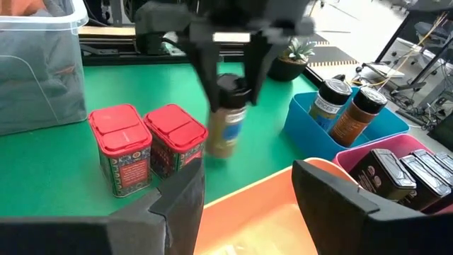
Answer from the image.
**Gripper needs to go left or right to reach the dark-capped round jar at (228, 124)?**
left

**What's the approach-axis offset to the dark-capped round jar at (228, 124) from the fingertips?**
about 15.9 centimetres

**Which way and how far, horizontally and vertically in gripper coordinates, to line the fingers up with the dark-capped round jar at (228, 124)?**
1.1 centimetres to the left / 3.4 centimetres down

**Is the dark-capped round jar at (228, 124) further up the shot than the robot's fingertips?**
yes

